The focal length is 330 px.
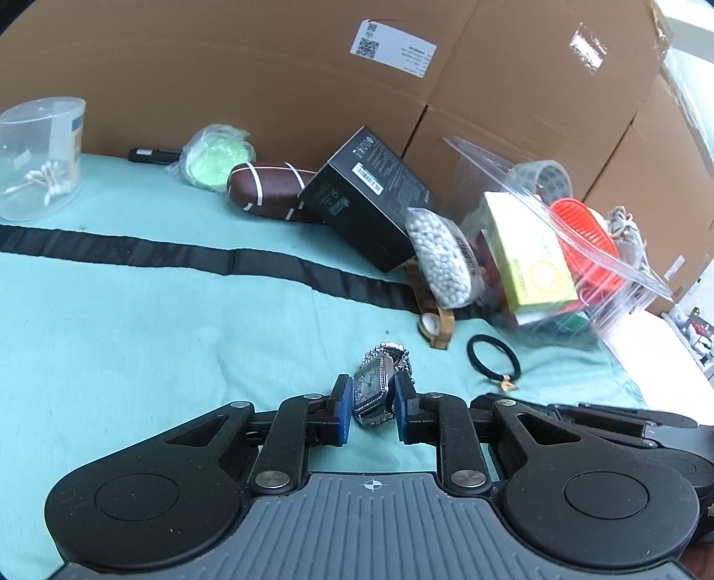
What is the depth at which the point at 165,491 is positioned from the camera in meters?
0.05

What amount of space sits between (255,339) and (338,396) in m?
0.08

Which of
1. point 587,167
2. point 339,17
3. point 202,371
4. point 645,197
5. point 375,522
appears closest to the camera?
point 375,522

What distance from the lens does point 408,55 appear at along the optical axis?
0.27 meters

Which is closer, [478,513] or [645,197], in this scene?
[478,513]

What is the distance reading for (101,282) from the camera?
15.4cm

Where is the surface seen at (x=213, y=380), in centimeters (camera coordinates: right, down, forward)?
(-7.5, 3.8, 14.6)

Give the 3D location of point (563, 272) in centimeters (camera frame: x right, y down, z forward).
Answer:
(18.3, -2.8, 27.5)

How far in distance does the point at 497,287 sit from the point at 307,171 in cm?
20.6

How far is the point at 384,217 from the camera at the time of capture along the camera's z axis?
0.25 meters

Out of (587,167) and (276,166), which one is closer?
(276,166)

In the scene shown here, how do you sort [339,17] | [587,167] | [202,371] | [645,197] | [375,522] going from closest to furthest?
[375,522], [202,371], [339,17], [587,167], [645,197]

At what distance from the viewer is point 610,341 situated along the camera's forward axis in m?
0.39

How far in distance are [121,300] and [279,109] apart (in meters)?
0.24

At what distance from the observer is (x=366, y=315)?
0.23m

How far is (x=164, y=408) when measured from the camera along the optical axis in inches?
4.87

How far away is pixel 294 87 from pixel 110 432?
32.0 cm

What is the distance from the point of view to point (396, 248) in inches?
10.44

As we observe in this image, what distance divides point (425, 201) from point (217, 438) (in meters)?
0.28

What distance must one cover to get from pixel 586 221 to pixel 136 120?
1.645 feet

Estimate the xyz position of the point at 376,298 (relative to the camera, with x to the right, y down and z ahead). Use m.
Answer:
(0.006, -0.003, 0.252)

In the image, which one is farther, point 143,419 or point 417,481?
point 143,419

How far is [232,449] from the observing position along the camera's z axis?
7.3 cm
